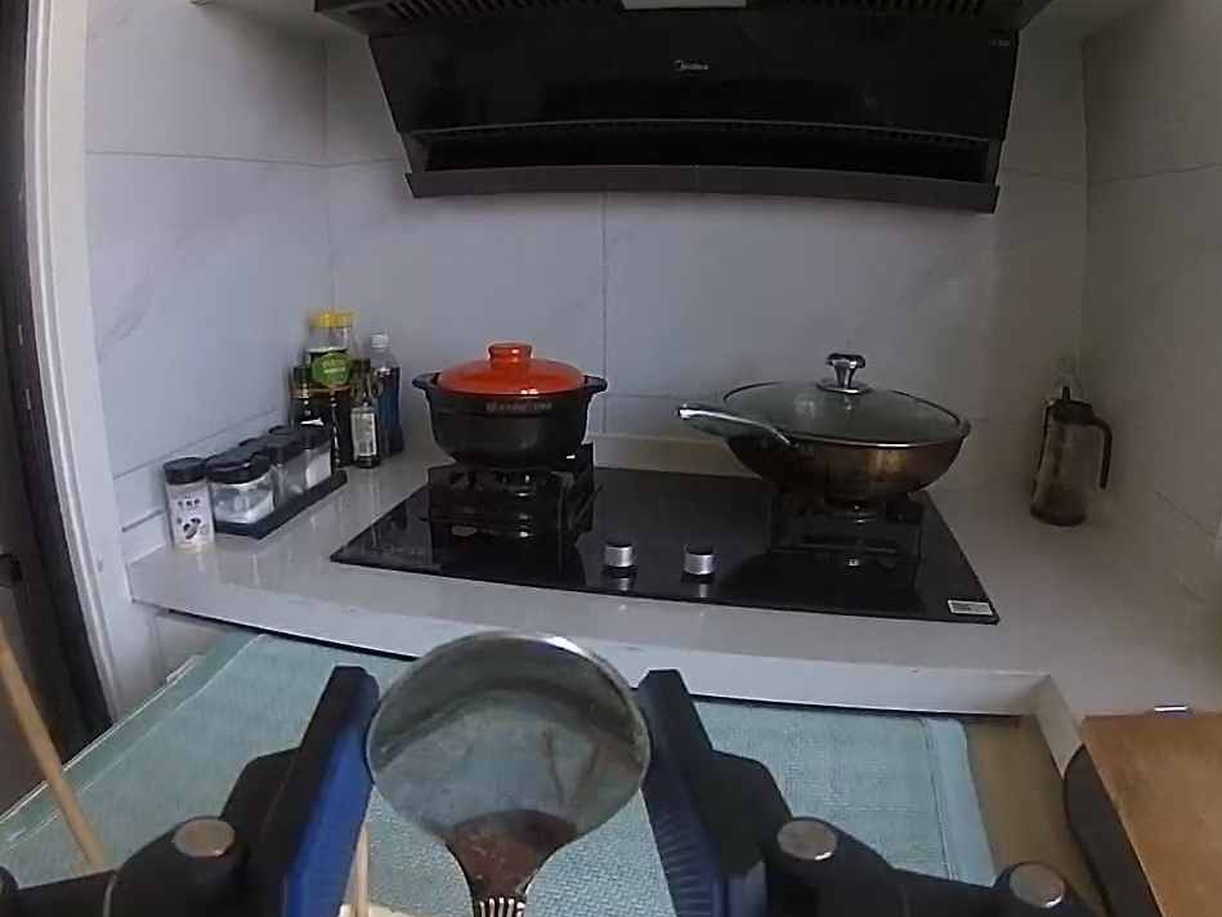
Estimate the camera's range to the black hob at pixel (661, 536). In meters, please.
0.96 m

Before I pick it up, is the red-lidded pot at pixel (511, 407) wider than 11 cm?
yes

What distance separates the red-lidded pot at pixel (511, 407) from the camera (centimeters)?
95 cm

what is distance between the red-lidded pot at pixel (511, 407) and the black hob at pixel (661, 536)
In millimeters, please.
241 mm

